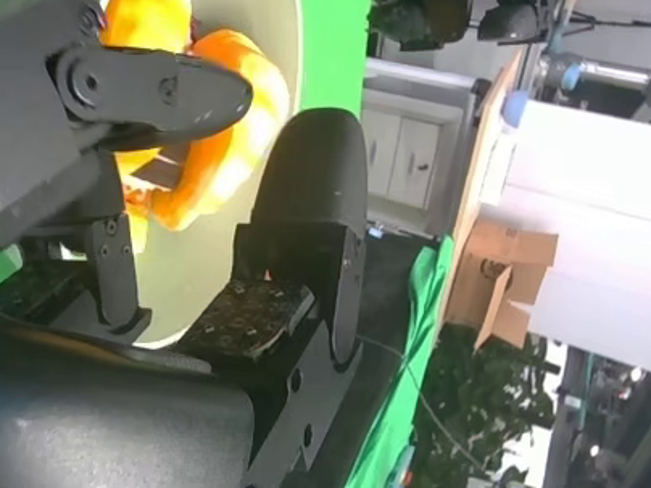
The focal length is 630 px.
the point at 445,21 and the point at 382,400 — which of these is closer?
the point at 445,21

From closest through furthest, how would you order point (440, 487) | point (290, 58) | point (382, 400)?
1. point (290, 58)
2. point (382, 400)
3. point (440, 487)

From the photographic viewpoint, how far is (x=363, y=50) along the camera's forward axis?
764mm

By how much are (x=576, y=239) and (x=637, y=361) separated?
70.7 centimetres

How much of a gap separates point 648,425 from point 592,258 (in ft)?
11.161

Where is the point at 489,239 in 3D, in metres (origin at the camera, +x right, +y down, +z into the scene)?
(0.639, -0.019, 2.552)

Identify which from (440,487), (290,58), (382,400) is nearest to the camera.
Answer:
(290,58)

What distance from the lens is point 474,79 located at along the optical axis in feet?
7.054

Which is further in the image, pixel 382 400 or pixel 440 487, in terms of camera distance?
pixel 440 487

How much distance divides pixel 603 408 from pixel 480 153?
4.101m

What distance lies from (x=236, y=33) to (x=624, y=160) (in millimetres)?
2416

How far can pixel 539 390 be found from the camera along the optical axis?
4.922 metres

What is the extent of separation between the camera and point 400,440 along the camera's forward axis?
64.72 inches

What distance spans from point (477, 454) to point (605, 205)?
2721 mm

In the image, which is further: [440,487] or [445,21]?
[440,487]

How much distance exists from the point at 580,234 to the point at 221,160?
2.571 metres

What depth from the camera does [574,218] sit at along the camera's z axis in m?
2.596

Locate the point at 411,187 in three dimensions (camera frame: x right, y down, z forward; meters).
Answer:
(0.319, -0.213, 2.418)

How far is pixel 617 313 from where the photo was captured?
2.783 m

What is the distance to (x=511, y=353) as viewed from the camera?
15.529ft

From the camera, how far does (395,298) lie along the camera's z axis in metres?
1.328

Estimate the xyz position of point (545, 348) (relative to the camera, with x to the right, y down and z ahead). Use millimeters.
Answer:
(1714, 826, 5098)

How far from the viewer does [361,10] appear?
725 millimetres
